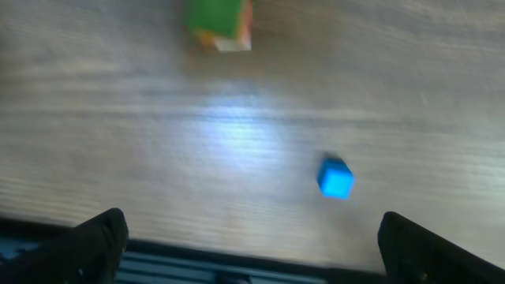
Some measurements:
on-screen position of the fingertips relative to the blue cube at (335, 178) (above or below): below
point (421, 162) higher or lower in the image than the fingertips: higher
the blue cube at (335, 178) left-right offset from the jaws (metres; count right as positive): +0.068
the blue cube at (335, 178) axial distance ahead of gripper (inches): 4.6
